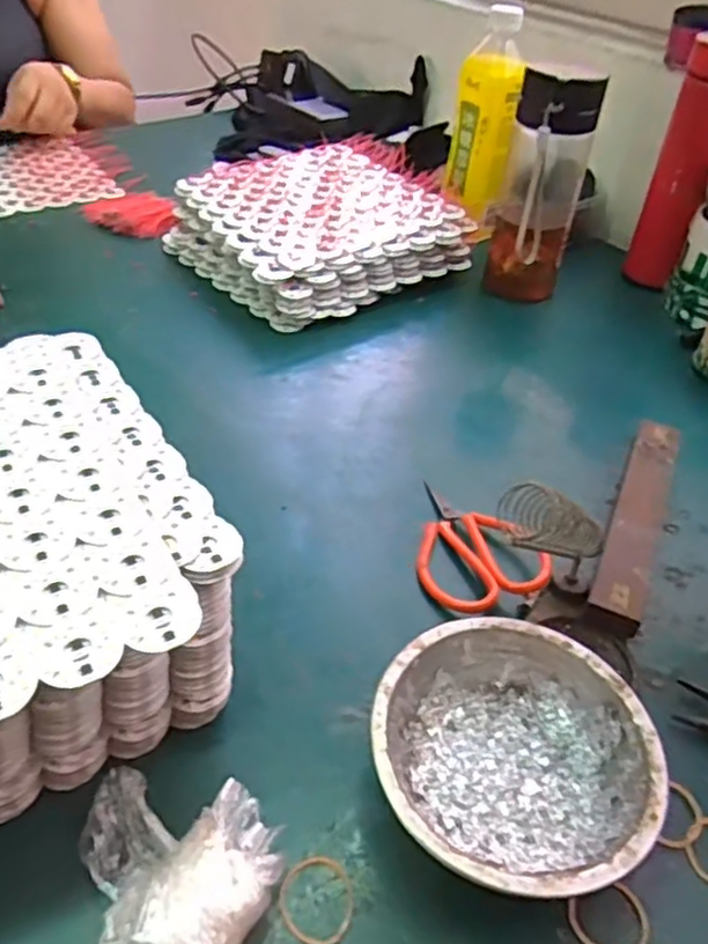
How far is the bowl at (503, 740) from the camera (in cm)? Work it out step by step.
Opposite edges: (373, 761), (667, 761)
Physical size ≈ 13.7 cm
Size in pixels = 667 - 373 = 294 px
Focal length ≈ 740 px
Depth = focal length × physical size / size in pixels = 740 × 13.7 / 294 = 34.5 cm
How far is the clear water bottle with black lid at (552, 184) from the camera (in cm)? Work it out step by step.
Opposite edges: (569, 66), (512, 300)
Physical size ≈ 21.6 cm
Size in pixels = √((569 - 512)² + (300 - 66)²) = 241 px
Depth = focal length × physical size / size in pixels = 740 × 21.6 / 241 = 66.3 cm
